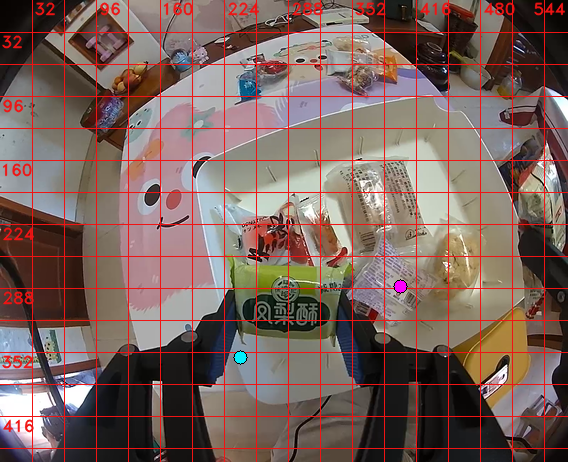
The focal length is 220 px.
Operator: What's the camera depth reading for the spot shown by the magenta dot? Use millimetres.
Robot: 179
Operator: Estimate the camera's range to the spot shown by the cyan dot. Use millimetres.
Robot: 169
